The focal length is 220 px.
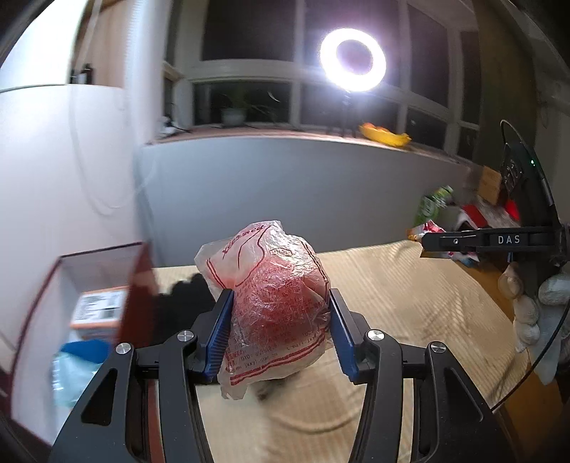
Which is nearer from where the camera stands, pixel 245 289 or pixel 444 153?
pixel 245 289

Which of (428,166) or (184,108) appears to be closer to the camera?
(428,166)

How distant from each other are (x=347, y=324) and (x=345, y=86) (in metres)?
0.84

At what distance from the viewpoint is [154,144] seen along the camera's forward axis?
53.1 cm

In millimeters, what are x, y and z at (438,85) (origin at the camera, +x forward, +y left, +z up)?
(1158, -1342, 1284)

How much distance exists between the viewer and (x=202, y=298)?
0.29 m

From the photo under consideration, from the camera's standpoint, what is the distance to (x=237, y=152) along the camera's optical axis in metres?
0.59

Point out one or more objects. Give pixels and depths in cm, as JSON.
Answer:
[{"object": "open dark red box", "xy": [135, 297], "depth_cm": 20.4}]

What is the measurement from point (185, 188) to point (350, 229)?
1.966ft

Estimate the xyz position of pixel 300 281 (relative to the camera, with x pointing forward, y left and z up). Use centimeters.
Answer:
(9.4, -0.8, -2.0)

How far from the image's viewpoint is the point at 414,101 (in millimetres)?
1231

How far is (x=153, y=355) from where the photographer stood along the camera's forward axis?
0.06m

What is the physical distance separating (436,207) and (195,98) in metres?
1.36

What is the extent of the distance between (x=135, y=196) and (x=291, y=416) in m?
0.65

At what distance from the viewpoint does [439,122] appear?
1353 mm

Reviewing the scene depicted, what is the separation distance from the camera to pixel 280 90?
3.587 feet

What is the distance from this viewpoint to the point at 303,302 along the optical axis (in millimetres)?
89

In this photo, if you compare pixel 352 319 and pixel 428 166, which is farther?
pixel 428 166
